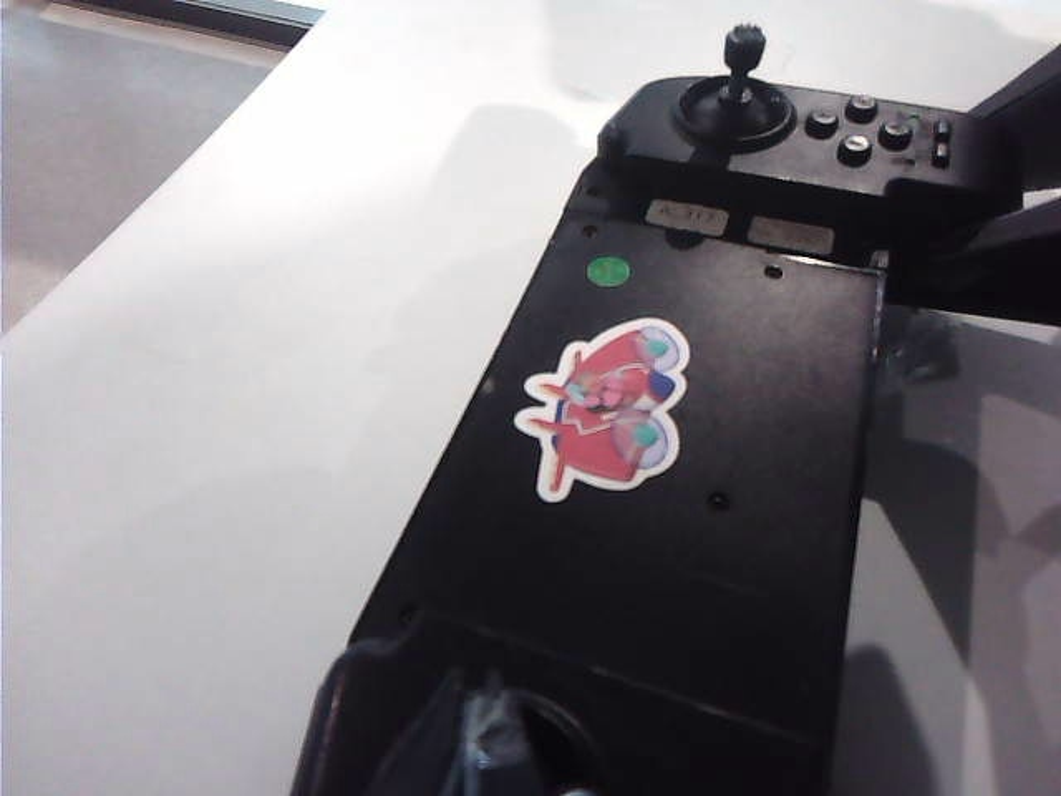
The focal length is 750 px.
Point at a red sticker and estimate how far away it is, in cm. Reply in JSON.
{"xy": [605, 431], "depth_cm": 15.1}
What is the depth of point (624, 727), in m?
0.112
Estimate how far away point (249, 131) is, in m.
0.256
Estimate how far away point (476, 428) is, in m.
0.151
